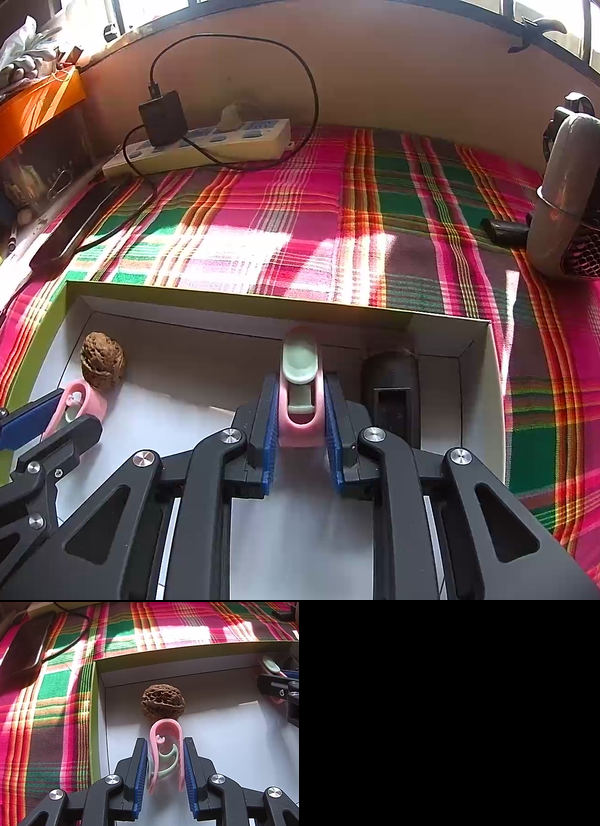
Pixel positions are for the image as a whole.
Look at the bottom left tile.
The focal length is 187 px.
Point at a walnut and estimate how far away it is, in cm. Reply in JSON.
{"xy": [163, 704], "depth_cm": 12.9}
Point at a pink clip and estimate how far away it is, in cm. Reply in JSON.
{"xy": [164, 732], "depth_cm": 12.5}
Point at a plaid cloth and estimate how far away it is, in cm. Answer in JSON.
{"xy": [164, 623], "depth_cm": 23.3}
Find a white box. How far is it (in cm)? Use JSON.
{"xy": [224, 732], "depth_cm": 14.2}
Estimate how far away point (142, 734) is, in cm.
14.1
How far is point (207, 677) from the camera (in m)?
0.17
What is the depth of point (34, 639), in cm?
20.8
